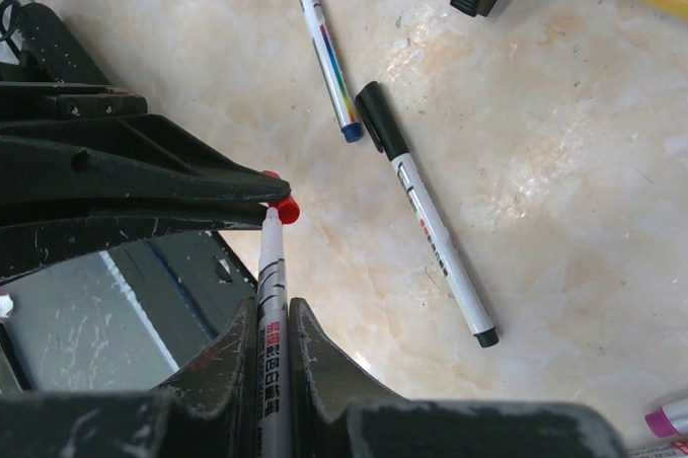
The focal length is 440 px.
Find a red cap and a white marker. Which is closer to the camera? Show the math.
Red cap: at (288, 208), depth ≈ 18.6 cm
White marker: at (374, 111), depth ≈ 22.2 cm
Comparison: 18.6 < 22.2
Answer: red cap
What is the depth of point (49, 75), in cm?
39.3
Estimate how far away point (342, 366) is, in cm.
8.8
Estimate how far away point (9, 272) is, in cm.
15.3
